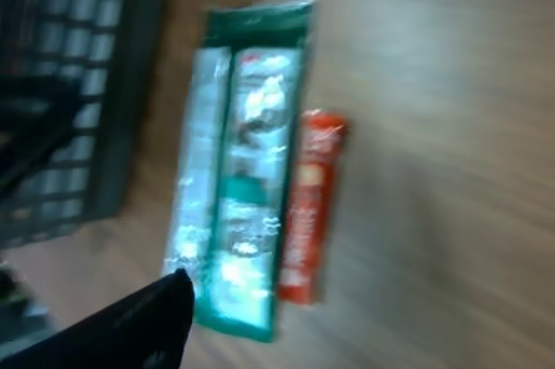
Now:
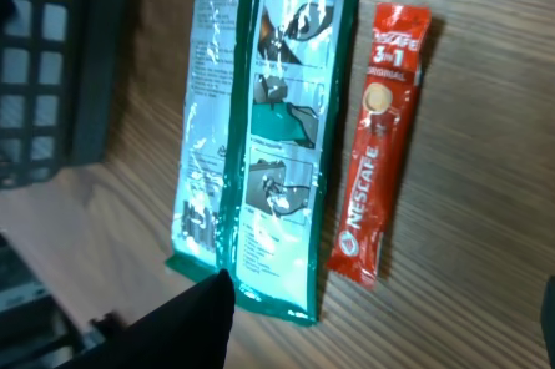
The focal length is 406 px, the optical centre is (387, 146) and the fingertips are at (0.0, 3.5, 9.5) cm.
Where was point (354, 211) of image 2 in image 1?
[300, 253]
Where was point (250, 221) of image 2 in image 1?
[226, 263]
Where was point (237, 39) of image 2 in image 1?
[219, 130]
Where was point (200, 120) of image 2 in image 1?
[191, 187]
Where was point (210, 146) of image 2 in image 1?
[198, 207]
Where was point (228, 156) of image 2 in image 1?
[212, 214]
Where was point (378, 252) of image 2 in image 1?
[316, 283]
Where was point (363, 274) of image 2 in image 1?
[306, 301]
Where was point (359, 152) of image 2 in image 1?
[301, 212]
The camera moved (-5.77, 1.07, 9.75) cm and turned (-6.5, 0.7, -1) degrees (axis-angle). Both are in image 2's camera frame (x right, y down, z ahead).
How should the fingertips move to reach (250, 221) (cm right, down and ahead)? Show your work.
Same point in image 1: (226, 263)
Lens distortion: small
Corrected for the turn = (226, 263) rotated by (6.5, -0.7, 1) degrees = (223, 212)
Disparity in x = 223 - 250 = -27 px
Pixels from centre = 223 - 387 = -164 px
Depth = (focal length * move right - pixels from centre * move ahead) / disparity = (406 * (-5.77) - (-164) * 9.75) / (-27) = (-2342.62 - (-1599)) / (-27) = -743.62 / (-27) = 27.5 cm
Right of the camera = (x - centre x) * depth / focal length = (250 - 387) * 27.5 / 406 = -9.3 cm
Down from the camera = (y - centre y) * depth / focal length = (221 - 146) * 27.5 / 406 = 5.1 cm
From the fingertips = (right, down, depth) - fingertips = (-9.3, 5.1, 27.5) - (0.0, 3.5, 9.5) = (-9.3, 1.6, 18.0) cm
Would the fingertips close on that exact spot? no
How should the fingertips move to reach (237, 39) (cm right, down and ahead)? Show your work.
Same point in image 1: (219, 130)
Lens distortion: small
Corrected for the turn = (219, 130) rotated by (6.5, -0.7, 1) degrees = (212, 80)
Disparity in y = 80 - 39 = 41 px
Pixels from centre = 80 - 146 = -66 px
Depth = (focal length * move down - pixels from centre * move ahead) / disparity = (406 * 1.07 - (-66) * 9.75) / 41 = (434.42 - (-643.5)) / 41 = 1077.92 / 41 = 26.3 cm
Right of the camera = (x - centre x) * depth / focal length = (237 - 387) * 26.3 / 406 = -9.7 cm
Down from the camera = (y - centre y) * depth / focal length = (39 - 146) * 26.3 / 406 = -6.9 cm
From the fingertips = (right, down, depth) - fingertips = (-9.7, -6.9, 26.3) - (0.0, 3.5, 9.5) = (-9.7, -10.4, 16.8) cm
Would the fingertips close on that exact spot? no
